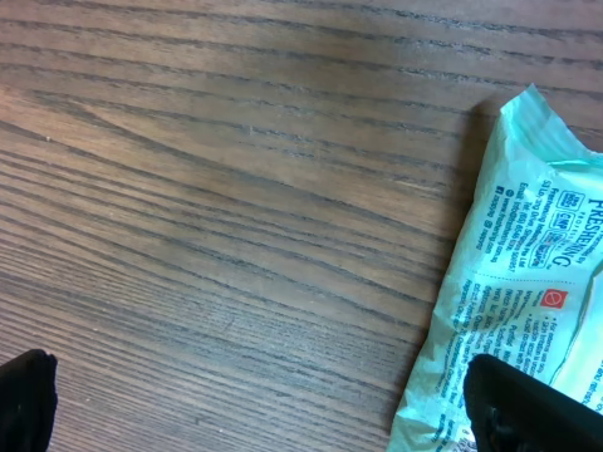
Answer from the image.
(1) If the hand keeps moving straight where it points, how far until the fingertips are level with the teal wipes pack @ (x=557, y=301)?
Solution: I'd say 1.2 cm.
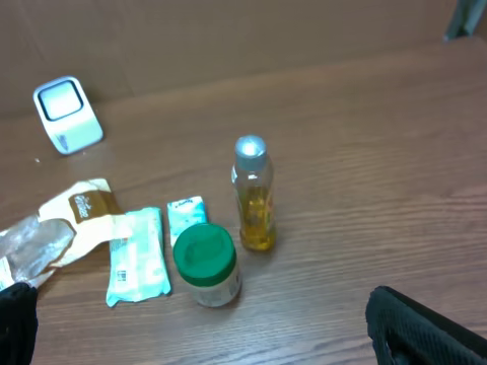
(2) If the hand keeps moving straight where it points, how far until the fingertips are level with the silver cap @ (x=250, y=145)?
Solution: I'd say 23.6 cm.
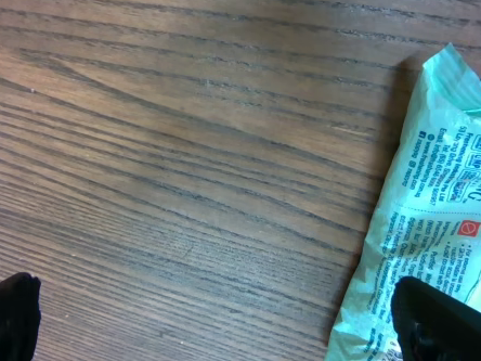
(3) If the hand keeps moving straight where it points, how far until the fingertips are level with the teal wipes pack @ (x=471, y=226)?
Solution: I'd say 1.3 cm.
